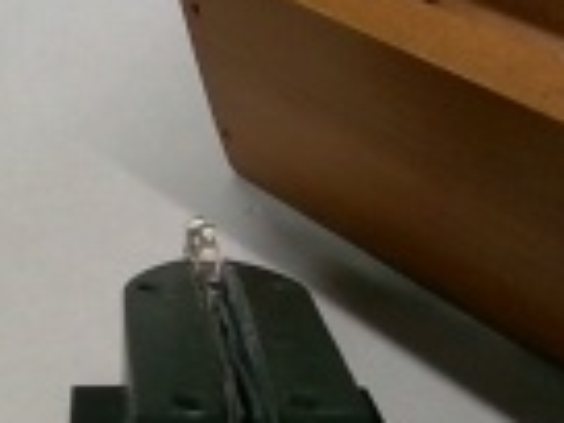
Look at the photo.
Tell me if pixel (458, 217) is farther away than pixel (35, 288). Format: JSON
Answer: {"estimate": false}
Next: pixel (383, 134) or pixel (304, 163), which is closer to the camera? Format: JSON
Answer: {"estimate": "pixel (383, 134)"}
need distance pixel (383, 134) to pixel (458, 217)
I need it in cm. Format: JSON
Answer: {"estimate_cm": 1.5}
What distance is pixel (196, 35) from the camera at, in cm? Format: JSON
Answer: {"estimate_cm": 13.2}
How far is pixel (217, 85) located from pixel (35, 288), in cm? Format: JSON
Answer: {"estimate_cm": 4.8}
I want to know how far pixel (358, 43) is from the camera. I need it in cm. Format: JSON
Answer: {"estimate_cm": 10.8}
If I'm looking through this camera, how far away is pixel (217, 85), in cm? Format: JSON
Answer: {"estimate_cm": 14.0}
